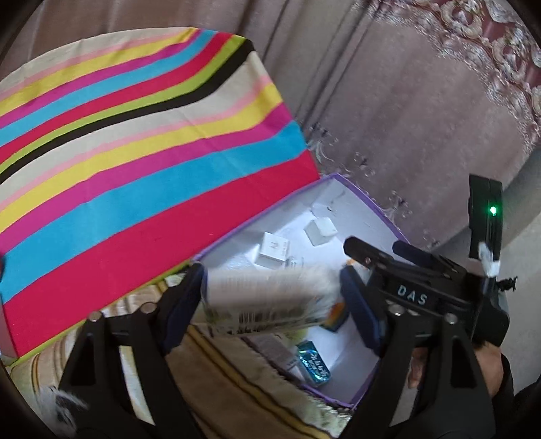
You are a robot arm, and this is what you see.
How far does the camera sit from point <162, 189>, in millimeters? 242 mm
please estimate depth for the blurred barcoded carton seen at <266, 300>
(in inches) 3.7 in
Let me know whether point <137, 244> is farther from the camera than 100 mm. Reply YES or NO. YES
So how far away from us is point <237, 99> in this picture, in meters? 0.390 m
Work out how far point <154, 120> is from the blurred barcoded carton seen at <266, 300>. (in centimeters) 38.7 cm
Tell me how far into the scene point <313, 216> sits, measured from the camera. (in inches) 17.9 in
